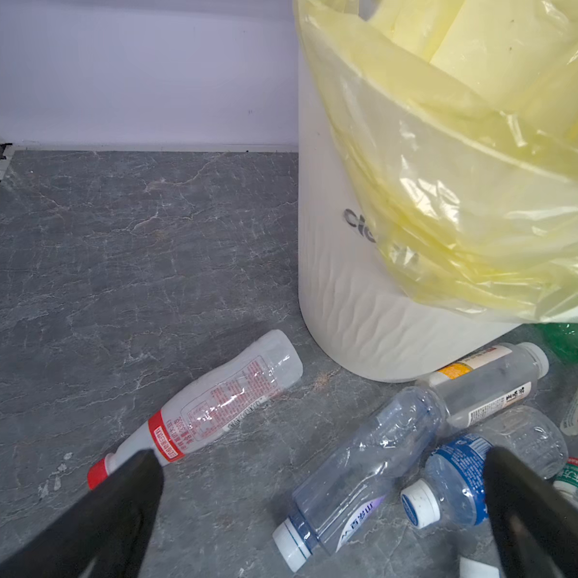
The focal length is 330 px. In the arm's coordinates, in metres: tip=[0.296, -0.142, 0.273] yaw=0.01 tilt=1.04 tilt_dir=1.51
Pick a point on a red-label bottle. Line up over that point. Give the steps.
Red-label bottle: pixel (228, 395)
Where the gripper would land: (278, 498)
Offset right in the picture ≈ -0.052 m
Offset up in the picture ≈ 0.074 m
Picture right, in the arm's axes = (cos(yaw), sin(yaw)) = (cos(0.01), sin(0.01)) = (1.000, 0.010)
Picture up, in the arm's axes = (-sin(yaw), cos(yaw)) = (-0.010, 1.000)
Move = offset right · picture right + offset up · picture up = -0.052 · (1.000, 0.010) + 0.074 · (-0.010, 1.000) = (-0.053, 0.073) m
New position = tip + move = (0.296, -0.142) + (-0.053, 0.073) = (0.243, -0.069) m
Length of the move = √((-0.053)² + 0.073²) = 0.090 m
Already lined up (within 0.02 m)? 0.090 ≥ 0.02, so no
